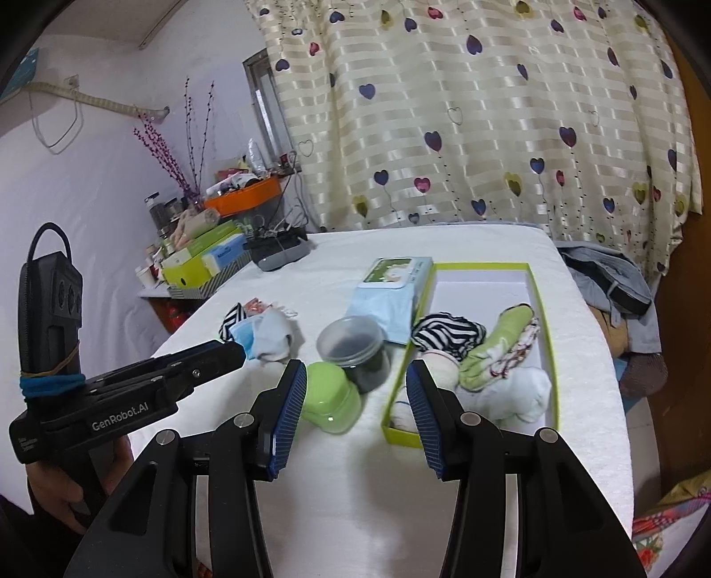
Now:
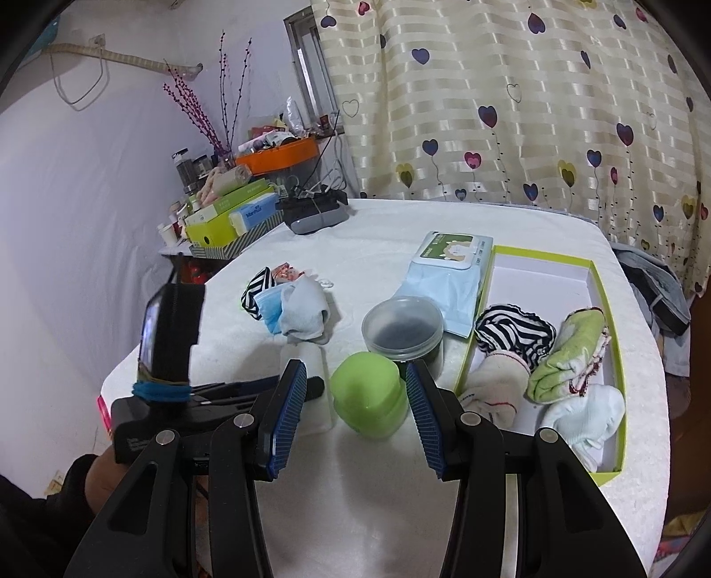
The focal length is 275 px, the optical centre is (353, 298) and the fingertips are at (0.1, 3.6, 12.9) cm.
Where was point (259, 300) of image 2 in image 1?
[234, 332]
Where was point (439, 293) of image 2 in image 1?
[380, 310]
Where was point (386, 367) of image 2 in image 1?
[335, 373]
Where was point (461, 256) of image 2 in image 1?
[398, 277]
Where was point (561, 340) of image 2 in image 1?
[488, 335]
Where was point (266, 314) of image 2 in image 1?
[241, 343]
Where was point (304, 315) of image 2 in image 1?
[272, 340]
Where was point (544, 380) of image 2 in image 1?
[471, 369]
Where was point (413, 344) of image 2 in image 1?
[356, 352]
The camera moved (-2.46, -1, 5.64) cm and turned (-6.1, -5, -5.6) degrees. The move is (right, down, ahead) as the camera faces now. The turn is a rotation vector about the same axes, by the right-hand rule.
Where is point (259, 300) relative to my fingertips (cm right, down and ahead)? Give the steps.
In image 1: (234, 332)
Lens distortion: small
With the camera's turn undone = (234, 332) rotated by (6.1, 5, 5.6) degrees = (261, 292)
Disparity in y = 292 - 300 = -8 px, too small to triangulate
Depth ≈ 32.4 cm
Right of the camera ≈ -11.6 cm
Down from the camera ≈ 0.3 cm
From the fingertips = (right, down, depth) - fingertips = (-11.6, 0.3, 32.4) - (0.1, 3.6, 12.9) = (-11.7, -3.3, 19.5) cm
Between the fingers? no
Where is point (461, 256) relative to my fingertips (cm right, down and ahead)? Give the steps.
In image 1: (398, 277)
Lens distortion: too large to triangulate
Depth ≈ 26.5 cm
Right of the camera ≈ 11.1 cm
Down from the camera ≈ -4.3 cm
From the fingertips = (right, down, depth) - fingertips = (11.1, -4.3, 26.5) - (0.1, 3.6, 12.9) = (11.0, -7.9, 13.6) cm
Between the fingers? no
